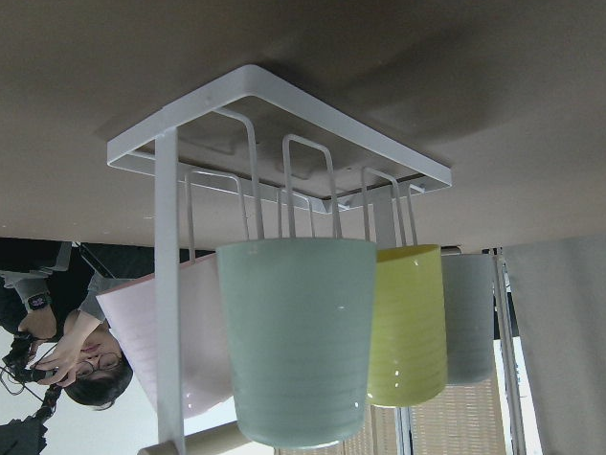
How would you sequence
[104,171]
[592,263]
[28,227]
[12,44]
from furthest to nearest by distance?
[592,263] > [28,227] > [104,171] > [12,44]

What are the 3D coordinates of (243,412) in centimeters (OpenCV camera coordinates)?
(-2.5, 7.8, 18.8)

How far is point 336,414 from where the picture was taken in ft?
0.590

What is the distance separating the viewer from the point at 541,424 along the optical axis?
1343mm

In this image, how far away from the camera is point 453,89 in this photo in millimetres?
229

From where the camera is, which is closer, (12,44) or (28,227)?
(12,44)

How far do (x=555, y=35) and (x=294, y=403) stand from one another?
18.6 cm

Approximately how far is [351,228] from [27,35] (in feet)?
1.539

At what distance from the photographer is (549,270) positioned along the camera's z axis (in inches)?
52.88

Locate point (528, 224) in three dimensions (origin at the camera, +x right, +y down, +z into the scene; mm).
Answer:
(327, -4, 643)

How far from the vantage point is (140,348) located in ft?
0.798

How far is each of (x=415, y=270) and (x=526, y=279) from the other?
1337 mm

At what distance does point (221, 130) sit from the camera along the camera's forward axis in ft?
0.870

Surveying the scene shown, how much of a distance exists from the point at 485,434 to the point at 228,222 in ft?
4.521

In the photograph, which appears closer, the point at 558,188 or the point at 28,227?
the point at 558,188

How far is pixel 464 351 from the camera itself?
0.284 metres

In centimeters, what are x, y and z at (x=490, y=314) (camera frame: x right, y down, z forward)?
(12.5, 5.8, 29.5)

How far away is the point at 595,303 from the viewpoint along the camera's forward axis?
4.054ft

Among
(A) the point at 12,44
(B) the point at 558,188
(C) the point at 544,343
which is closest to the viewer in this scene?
(A) the point at 12,44

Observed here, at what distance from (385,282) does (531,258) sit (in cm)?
134.1

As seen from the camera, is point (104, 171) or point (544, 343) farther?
point (544, 343)

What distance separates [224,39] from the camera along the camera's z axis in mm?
179

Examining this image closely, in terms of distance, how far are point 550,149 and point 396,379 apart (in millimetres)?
212
